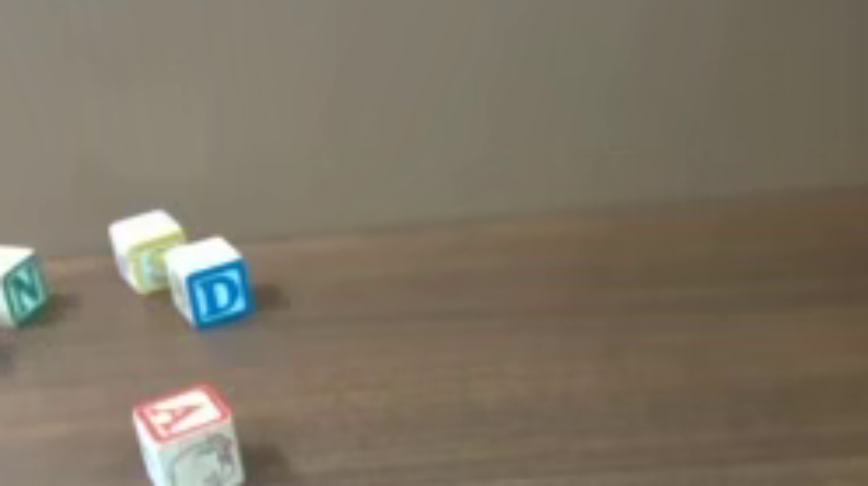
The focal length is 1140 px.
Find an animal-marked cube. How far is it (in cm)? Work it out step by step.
Pixel: (183, 424)
Edges: (146, 459), (233, 433)
Apparent size = sqrt((233 - 146)**2 + (459 - 433)**2) = 91 px
Physical size ~ 3.2 cm
Depth = focal length * physical size / apparent size = 1140 * 3.2 / 91 = 40.1 cm
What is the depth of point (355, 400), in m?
0.484
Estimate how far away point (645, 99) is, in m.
0.617
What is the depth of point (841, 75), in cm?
62.0
